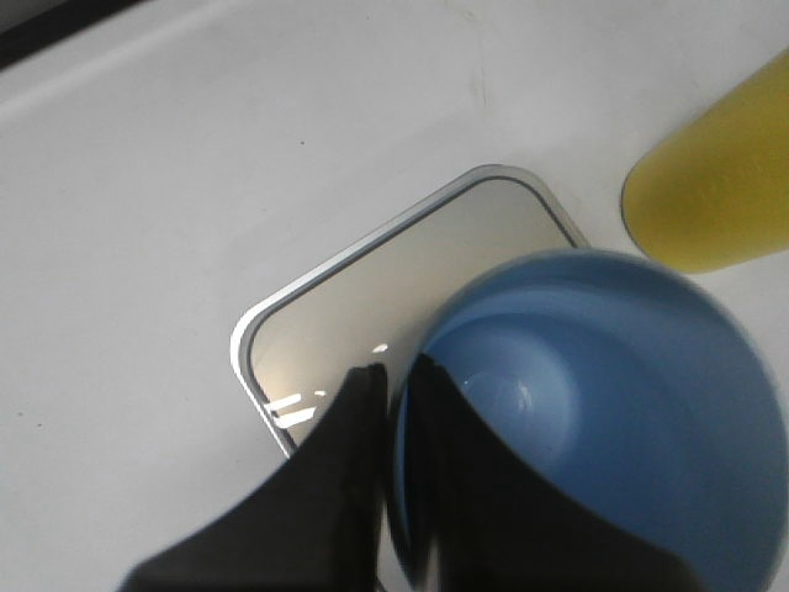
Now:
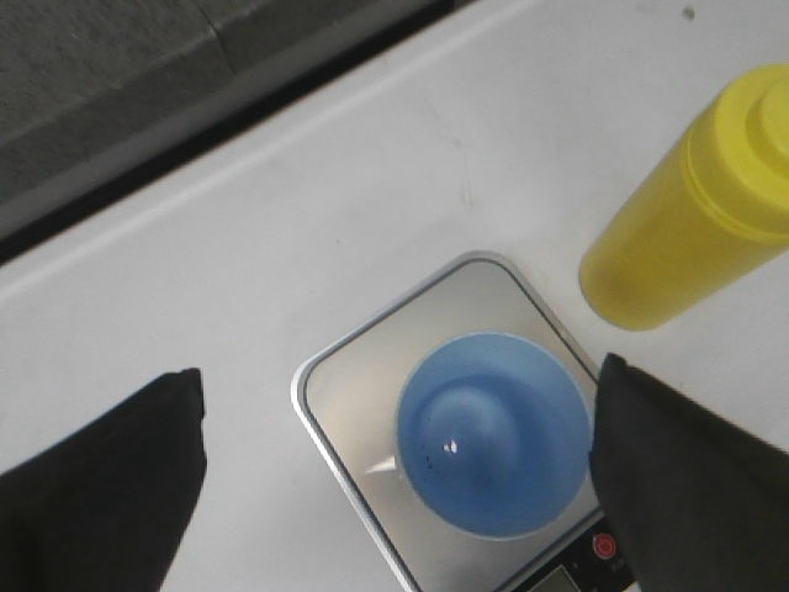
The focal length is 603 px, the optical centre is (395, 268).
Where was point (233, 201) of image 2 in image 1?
[157, 81]
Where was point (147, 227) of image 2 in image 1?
[35, 112]
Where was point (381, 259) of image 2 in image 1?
[361, 171]
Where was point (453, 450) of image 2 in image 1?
hidden
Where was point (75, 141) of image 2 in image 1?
out of view
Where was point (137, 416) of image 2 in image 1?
on the gripper
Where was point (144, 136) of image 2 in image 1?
out of view
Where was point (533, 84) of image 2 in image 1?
out of view
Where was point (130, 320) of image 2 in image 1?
[11, 241]
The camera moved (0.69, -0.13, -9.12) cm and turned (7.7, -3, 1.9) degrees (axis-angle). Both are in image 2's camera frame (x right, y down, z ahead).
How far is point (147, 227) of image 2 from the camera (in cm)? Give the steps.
Same point in image 1: (35, 112)
Lens distortion: small
Without the rotation = (35, 112) rotated by (-7.7, 3, -1.9) degrees = (81, 210)
Shift in x = 81 - 147 = -66 px
Pixels from centre = 81 - 395 = -314 px
Depth = (focal length × move right - pixels from centre × move ahead) / shift = (603 × 0.69 - (-314) × (-9.12)) / (-66) = (416.07 - 2863.68) / (-66) = -2447.61 / (-66) = 37.1 cm
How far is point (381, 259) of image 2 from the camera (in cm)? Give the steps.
Same point in image 1: (361, 171)
Lens distortion: small
Without the rotation = (361, 171) rotated by (-7.7, 3, -1.9) degrees = (391, 254)
Shift in x = 391 - 381 = 10 px
Pixels from centre = 391 - 395 = -4 px
Depth = (focal length × move right - pixels from centre × move ahead) / shift = (603 × 0.69 - (-4) × (-9.12)) / 10 = (416.07 - 36.48) / 10 = 379.59 / 10 = 38.0 cm
